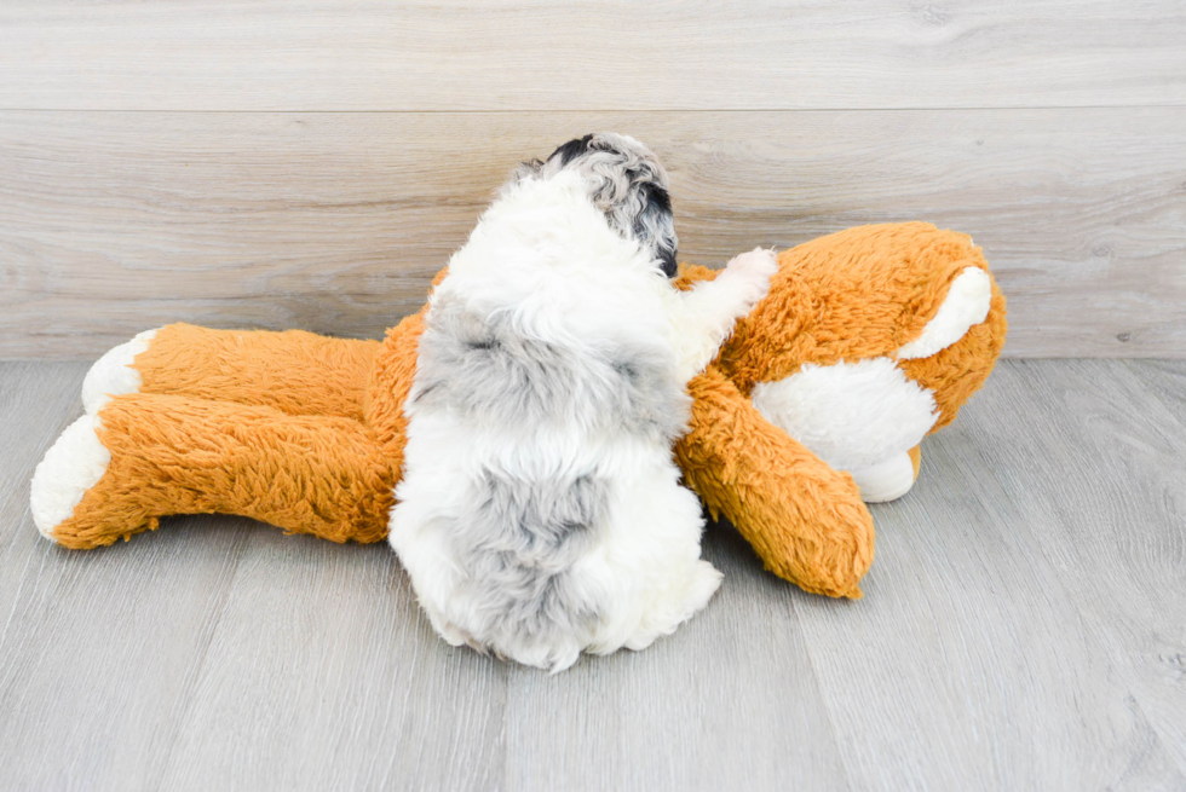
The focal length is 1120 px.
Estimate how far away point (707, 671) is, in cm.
59.2
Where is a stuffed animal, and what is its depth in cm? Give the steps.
Pixel: (743, 440)
Opposite edges: (46, 455), (990, 368)
Size in the image = sqrt((990 - 46)**2 + (455 - 368)**2) = 948 px
Physical size ~ 54.2 cm
Depth = focal length * physical size / size in the image = 1120 * 54.2 / 948 = 64.0 cm
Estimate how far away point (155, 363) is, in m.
0.711
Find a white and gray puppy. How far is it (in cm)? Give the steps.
Pixel: (564, 414)
Opposite edges: (528, 664), (604, 134)
Size in the image = sqrt((604 - 528)**2 + (664 - 134)**2) = 535 px
Physical size ~ 27.7 cm
Depth = focal length * physical size / size in the image = 1120 * 27.7 / 535 = 58.0 cm
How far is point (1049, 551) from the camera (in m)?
0.671
